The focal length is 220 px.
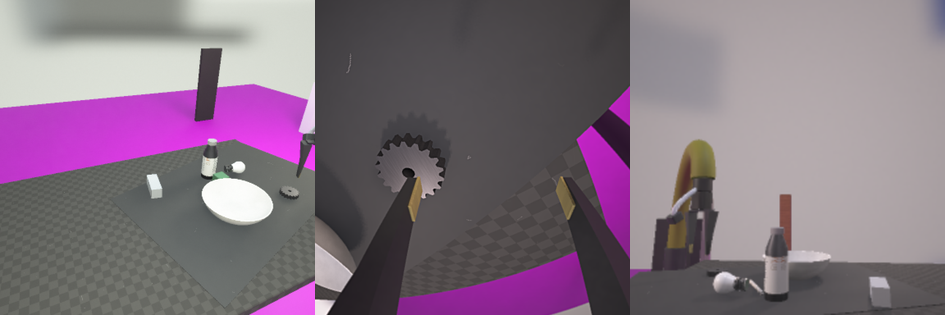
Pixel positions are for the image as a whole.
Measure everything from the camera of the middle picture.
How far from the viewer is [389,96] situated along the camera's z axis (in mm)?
148

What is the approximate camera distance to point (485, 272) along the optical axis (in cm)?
29.3

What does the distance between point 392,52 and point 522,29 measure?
0.286 ft

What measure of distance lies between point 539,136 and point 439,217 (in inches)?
5.04

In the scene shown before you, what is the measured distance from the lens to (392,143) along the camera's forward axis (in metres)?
0.154

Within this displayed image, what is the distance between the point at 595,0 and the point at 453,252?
0.294 meters

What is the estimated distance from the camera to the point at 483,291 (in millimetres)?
2382

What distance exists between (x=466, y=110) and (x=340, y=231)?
0.782 feet

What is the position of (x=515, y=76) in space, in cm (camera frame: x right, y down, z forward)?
(2.9, -5.5, 13.9)

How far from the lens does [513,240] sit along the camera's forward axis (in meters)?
0.244

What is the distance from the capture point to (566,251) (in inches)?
10.36

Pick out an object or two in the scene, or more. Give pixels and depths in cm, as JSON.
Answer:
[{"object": "gear", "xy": [412, 159], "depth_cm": 16.2}]

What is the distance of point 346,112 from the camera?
154mm

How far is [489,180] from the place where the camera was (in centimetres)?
18.9

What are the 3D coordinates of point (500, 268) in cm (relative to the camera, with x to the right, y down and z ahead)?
(4.1, 15.9, 28.5)
